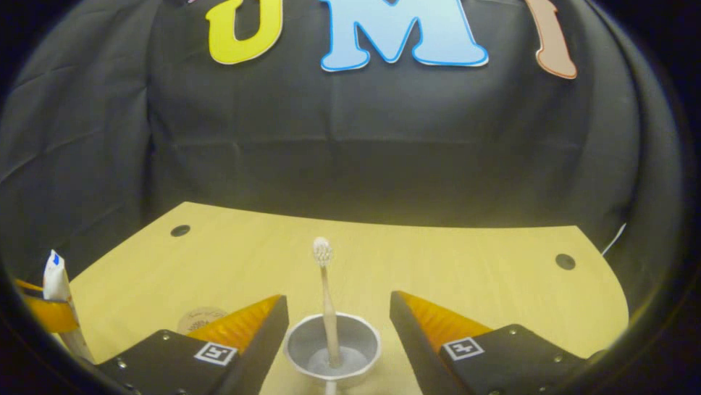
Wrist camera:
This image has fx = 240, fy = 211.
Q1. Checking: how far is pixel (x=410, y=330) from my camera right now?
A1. 102mm

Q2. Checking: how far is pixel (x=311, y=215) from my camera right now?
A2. 576mm

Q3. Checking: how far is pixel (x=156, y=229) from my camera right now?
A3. 435mm

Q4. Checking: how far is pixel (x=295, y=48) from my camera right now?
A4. 423mm

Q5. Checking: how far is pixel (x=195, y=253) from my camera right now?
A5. 372mm

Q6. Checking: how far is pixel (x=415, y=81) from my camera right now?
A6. 392mm

